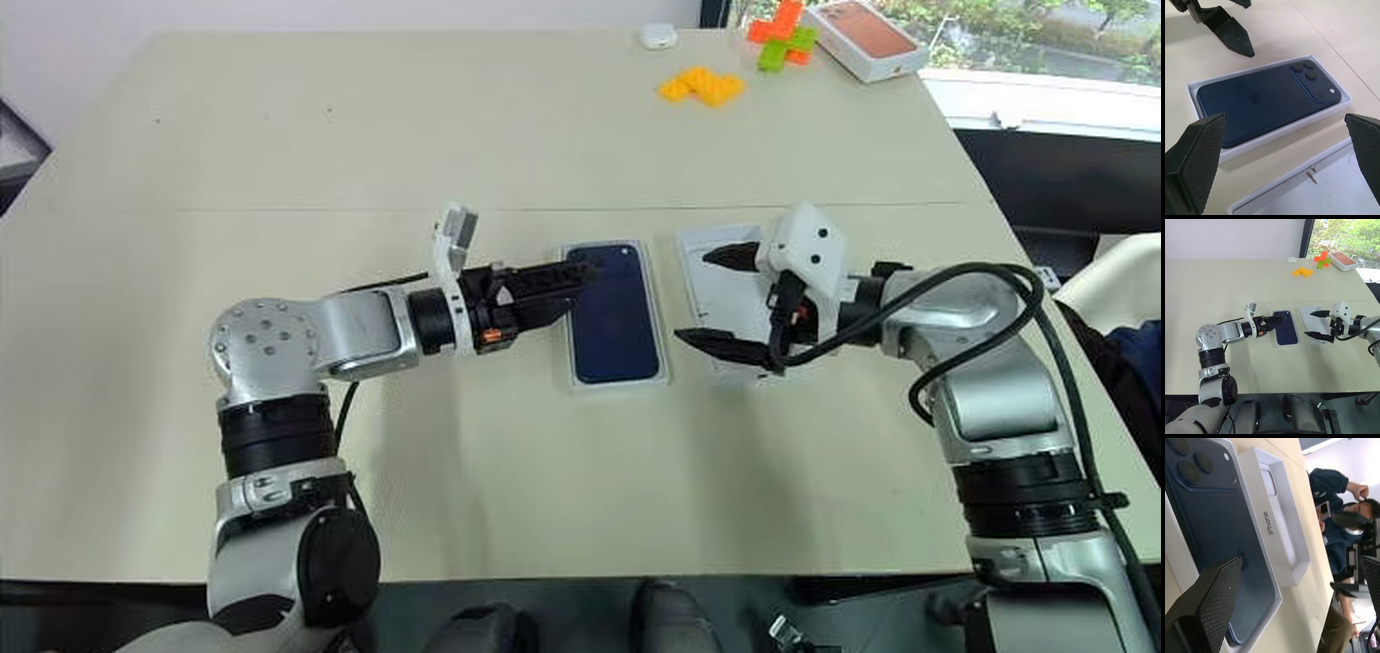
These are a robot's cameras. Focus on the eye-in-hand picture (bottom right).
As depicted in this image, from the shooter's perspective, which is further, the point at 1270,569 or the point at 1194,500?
the point at 1270,569

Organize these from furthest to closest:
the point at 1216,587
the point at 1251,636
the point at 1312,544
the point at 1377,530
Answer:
the point at 1312,544
the point at 1377,530
the point at 1251,636
the point at 1216,587

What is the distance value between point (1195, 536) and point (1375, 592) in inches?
4.25

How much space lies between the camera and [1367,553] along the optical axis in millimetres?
224

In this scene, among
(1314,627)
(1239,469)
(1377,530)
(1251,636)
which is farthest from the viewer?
(1314,627)

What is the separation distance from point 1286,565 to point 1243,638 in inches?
4.82

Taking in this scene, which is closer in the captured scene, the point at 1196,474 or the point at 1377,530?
the point at 1196,474

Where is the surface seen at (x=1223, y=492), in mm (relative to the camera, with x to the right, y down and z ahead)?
(-40, -43, 148)

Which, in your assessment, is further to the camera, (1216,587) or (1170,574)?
(1170,574)

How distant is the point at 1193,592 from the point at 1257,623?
3.94 inches

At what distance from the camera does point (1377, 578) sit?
0.08 metres

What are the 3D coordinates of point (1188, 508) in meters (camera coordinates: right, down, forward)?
(-0.052, -0.023, 0.114)

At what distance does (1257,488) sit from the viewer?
0.730 feet

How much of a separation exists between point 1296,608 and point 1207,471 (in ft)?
0.76

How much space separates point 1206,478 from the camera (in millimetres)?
132

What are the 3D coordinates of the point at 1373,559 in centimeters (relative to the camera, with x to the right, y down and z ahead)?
(5.3, 0.7, 8.8)

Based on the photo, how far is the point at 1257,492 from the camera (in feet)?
0.74

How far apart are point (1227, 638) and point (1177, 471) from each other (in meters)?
0.11

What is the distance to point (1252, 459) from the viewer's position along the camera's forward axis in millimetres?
214

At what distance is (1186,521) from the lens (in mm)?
111

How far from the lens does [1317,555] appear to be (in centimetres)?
48.8

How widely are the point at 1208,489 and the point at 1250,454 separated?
4.23 inches

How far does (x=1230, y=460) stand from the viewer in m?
0.17
